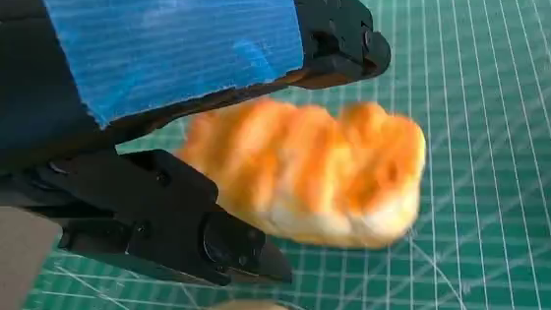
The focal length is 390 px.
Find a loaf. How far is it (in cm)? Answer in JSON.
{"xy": [312, 177], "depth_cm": 15.3}
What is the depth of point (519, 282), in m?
0.15
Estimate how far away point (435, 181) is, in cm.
18.6
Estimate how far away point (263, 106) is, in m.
0.17
